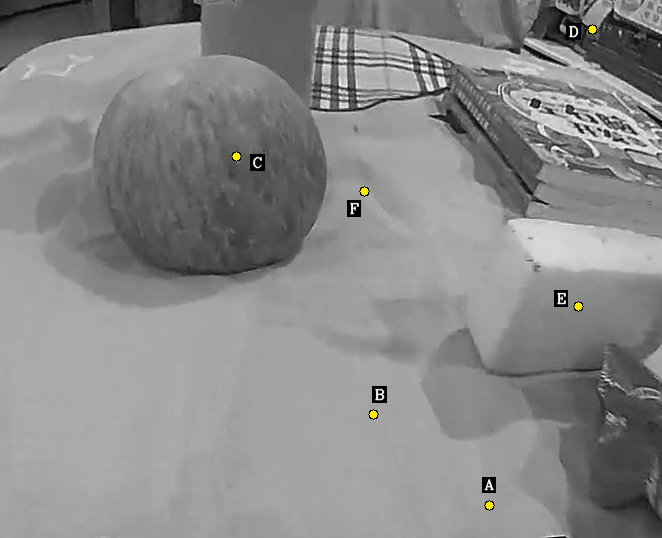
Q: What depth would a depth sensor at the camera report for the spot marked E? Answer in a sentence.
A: Its depth is about 18.6 cm.
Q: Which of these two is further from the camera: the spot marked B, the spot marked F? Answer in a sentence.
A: The spot marked F is more distant.
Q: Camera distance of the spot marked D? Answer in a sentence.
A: It's 143.3 cm away.
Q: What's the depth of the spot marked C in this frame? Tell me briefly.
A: Looks like 20.8 cm.
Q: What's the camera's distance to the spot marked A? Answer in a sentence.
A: The camera is 15.9 cm from the spot marked A.
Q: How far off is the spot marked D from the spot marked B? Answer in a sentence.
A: It's about 160.3 cm.
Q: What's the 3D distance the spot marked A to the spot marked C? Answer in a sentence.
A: I get 14.3 cm.
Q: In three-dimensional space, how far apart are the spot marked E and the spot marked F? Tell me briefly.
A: Approximately 13.6 cm.
